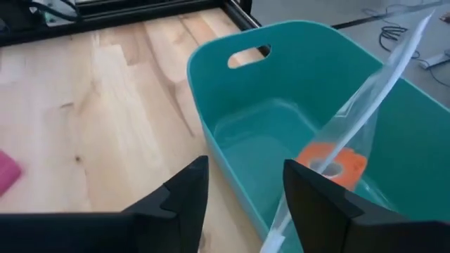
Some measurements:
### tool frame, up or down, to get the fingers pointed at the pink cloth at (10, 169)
Down

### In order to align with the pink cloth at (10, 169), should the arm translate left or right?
Left

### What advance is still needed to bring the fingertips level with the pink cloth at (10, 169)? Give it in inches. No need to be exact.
5 in

